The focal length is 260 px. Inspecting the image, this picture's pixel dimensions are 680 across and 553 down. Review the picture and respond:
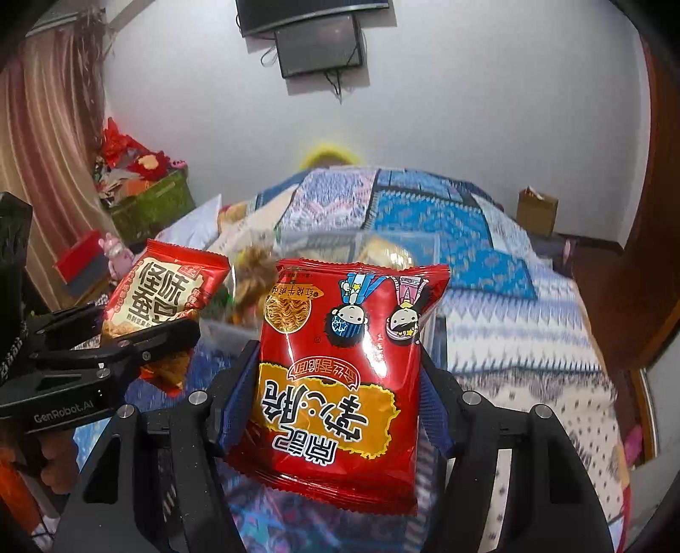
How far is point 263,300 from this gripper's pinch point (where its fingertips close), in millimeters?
147

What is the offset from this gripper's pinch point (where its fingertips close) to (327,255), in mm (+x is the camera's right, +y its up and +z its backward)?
(-9, 77, -263)

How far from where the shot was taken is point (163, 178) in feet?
4.291

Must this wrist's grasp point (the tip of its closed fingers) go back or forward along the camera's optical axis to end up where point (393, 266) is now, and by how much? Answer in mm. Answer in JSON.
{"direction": "forward", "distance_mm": 114}

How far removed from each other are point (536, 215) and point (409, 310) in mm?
1270

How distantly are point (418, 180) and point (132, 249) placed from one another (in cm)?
172.5

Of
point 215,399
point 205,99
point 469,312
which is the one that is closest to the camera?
point 215,399

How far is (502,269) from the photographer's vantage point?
319 millimetres

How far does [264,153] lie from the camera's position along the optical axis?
1.342 metres

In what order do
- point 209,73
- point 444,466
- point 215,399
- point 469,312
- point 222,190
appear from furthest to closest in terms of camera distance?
point 222,190 → point 209,73 → point 469,312 → point 444,466 → point 215,399

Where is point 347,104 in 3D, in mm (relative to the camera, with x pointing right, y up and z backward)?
(73, 882, -1085)

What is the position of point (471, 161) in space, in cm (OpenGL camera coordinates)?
(72.1, 62.6, -112.1)

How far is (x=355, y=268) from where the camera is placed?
0.124 m

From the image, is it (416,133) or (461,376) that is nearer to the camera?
(461,376)

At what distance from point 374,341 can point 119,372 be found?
110 millimetres

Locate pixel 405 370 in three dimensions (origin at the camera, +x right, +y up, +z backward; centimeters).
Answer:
(2.7, -3.2, -9.0)

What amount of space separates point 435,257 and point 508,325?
0.410 feet

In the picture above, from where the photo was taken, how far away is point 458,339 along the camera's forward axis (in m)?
0.251

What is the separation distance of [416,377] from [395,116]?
4.366 ft

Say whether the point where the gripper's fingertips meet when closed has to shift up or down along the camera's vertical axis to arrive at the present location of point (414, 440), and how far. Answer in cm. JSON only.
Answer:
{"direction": "down", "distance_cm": 2.0}

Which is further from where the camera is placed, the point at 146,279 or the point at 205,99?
the point at 205,99

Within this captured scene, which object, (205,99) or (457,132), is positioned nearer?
(457,132)

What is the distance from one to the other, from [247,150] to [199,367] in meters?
1.415

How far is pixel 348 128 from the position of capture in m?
1.171

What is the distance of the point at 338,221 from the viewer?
1.486 ft

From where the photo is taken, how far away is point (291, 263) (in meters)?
0.137

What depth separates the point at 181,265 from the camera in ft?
0.487
